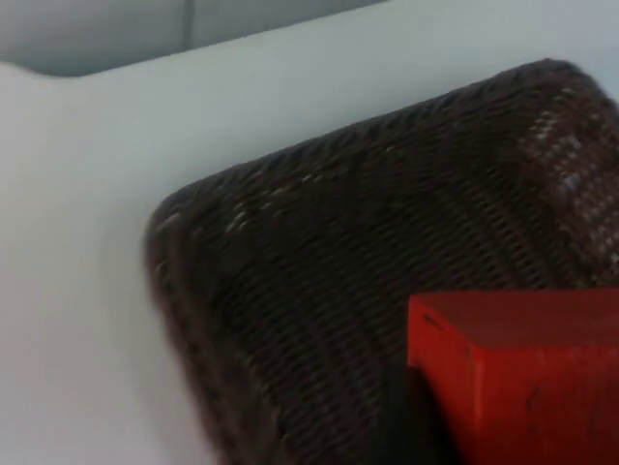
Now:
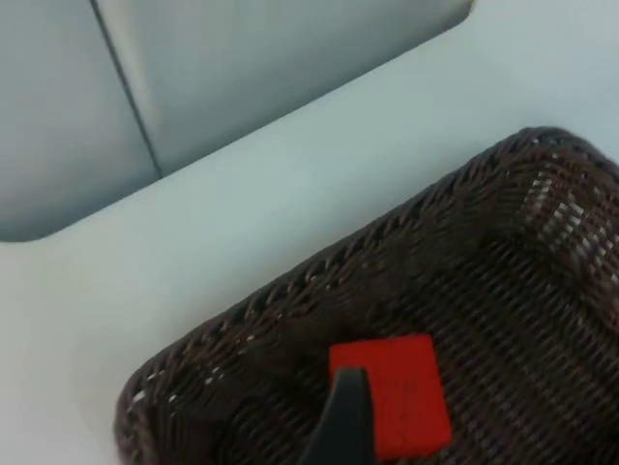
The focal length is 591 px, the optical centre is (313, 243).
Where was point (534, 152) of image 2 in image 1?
[551, 81]
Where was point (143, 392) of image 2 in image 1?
[179, 214]
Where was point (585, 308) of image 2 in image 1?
[564, 237]
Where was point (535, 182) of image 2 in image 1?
[544, 112]
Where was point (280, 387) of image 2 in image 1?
[285, 256]
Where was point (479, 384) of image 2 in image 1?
[466, 284]
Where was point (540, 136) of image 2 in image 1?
[557, 68]
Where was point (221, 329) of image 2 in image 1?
[255, 174]
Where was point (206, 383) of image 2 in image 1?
[227, 228]
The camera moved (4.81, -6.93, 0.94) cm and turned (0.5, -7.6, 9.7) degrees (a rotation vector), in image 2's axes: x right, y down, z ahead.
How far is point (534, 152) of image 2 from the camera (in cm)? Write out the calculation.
In image 1: (551, 81)
Lens distortion: small
Corrected for the turn = (551, 81) rotated by (-0.5, 7.6, -9.7) degrees = (613, 30)
Parallax in y = 30 − 152 = -122 px
Pixels from centre = 30 − 243 = -213 px
Depth = (focal length × move down − pixels from centre × move ahead) ÷ parallax = (591 × (-6.93) − (-213) × 0.94) ÷ (-122) = (-4095.63 − (-200.22)) ÷ (-122) = -3895.41 ÷ (-122) = 31.9 cm
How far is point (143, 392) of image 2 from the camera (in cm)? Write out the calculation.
In image 1: (179, 214)
Lens distortion: small
Corrected for the turn = (179, 214) rotated by (-0.5, 7.6, -9.7) degrees = (257, 236)
Parallax in y = 236 − 392 = -156 px
Pixels from centre = 236 − 243 = -7 px
Depth = (focal length × move down − pixels from centre × move ahead) ÷ parallax = (591 × (-6.93) − (-7) × 0.94) ÷ (-156) = (-4095.63 − (-6.58)) ÷ (-156) = -4089.05 ÷ (-156) = 26.2 cm
